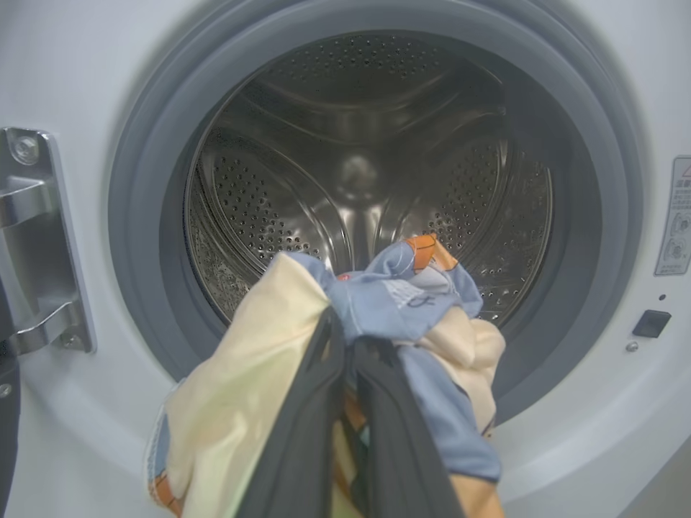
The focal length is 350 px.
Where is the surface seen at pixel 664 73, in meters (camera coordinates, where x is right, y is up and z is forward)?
(0.163, 0.095, 0.168)

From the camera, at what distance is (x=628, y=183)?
0.642 feet

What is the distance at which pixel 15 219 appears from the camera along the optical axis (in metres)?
0.170

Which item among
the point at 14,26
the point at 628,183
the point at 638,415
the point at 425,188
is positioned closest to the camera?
the point at 14,26

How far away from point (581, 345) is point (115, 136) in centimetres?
31.6

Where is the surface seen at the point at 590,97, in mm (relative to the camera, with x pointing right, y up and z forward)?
(123, 81, 170)

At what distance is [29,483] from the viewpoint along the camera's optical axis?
27.5 centimetres

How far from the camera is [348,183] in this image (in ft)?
1.692

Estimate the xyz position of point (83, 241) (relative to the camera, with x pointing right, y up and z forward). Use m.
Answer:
(-0.143, 0.010, 0.198)

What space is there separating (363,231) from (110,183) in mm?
394

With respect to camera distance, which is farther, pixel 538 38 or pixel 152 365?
pixel 152 365

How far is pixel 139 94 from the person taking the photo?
16.1 cm

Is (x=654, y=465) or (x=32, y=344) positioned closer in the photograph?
(x=32, y=344)

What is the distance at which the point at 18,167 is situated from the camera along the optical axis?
17.9cm

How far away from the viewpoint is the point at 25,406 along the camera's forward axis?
23.8 centimetres

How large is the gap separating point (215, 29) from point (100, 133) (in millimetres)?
76

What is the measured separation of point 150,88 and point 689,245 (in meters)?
0.323

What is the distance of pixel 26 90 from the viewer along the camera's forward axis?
162 mm

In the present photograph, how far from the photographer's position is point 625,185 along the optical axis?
195 millimetres

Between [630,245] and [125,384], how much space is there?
347 millimetres

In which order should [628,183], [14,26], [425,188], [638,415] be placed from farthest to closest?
[425,188] > [638,415] > [628,183] > [14,26]

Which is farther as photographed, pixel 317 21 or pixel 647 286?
pixel 647 286

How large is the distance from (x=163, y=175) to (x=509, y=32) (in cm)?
17.9
